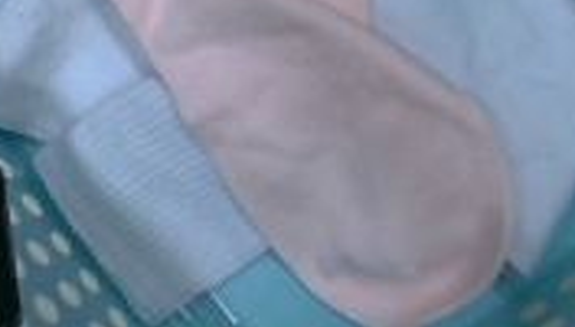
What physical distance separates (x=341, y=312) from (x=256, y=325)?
1.17 inches

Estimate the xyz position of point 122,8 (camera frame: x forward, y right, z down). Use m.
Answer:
(0.215, -0.050, -0.047)

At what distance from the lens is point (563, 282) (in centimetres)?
22.0

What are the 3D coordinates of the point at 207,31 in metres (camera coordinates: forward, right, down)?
(0.207, -0.023, -0.039)

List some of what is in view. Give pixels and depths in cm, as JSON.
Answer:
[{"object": "pink sock", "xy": [308, 63], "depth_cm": 20.3}]

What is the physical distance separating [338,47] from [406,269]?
0.237 ft

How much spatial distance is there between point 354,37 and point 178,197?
7.8 cm

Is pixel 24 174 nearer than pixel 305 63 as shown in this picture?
No

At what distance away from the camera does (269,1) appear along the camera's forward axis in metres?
0.20

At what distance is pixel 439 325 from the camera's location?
235mm

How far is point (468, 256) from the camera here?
8.42 inches

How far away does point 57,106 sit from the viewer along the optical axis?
236 mm

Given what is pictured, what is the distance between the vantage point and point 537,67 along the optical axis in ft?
0.69

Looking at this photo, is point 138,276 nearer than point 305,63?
No

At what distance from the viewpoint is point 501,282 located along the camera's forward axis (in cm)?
23.2

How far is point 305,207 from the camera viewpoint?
222 millimetres

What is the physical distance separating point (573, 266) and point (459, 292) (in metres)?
0.04
